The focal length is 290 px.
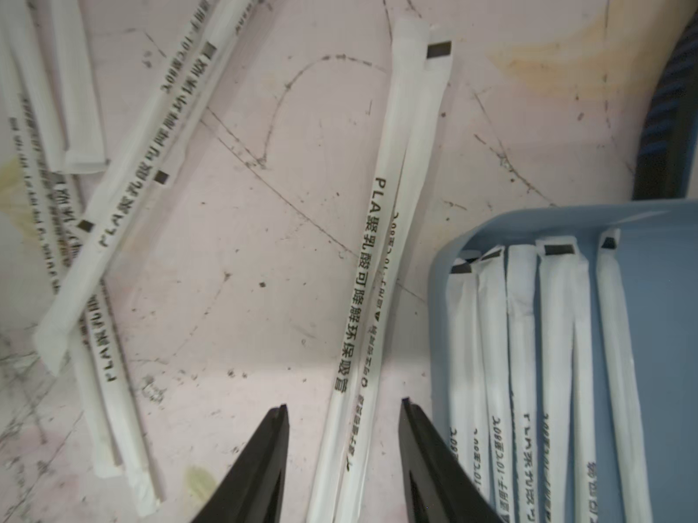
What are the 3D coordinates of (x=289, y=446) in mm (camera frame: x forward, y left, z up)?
(144, 30, -85)

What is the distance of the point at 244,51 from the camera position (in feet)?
0.443

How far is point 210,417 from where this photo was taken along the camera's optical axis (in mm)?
143

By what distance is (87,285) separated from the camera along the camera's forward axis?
0.138 meters

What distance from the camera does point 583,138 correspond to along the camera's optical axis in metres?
0.138

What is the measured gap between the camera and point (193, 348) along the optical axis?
141 mm

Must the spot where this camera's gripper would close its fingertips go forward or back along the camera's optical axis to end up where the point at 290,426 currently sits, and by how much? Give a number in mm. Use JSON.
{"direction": "forward", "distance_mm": 48}

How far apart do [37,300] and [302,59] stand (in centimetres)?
16.7

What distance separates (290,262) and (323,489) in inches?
4.15

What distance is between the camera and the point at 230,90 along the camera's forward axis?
0.445 feet

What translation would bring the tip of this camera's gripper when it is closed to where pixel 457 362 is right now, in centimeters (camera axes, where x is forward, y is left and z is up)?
(3.8, -5.1, 0.7)

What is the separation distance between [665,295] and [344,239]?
150 mm

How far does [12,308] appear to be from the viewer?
0.452ft

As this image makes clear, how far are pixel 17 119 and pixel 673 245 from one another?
1.026 ft

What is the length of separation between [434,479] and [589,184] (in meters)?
0.141

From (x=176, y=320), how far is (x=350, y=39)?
14.9cm

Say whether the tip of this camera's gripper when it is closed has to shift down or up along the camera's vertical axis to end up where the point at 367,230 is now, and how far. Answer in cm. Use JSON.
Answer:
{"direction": "up", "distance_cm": 6.3}

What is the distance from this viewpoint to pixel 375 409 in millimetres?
144

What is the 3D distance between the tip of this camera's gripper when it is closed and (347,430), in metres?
0.055

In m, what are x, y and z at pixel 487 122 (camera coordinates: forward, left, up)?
(0.138, -0.064, 0.061)

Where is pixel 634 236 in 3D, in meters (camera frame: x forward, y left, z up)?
(0.140, -0.132, 0.011)

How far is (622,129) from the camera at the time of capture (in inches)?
5.44
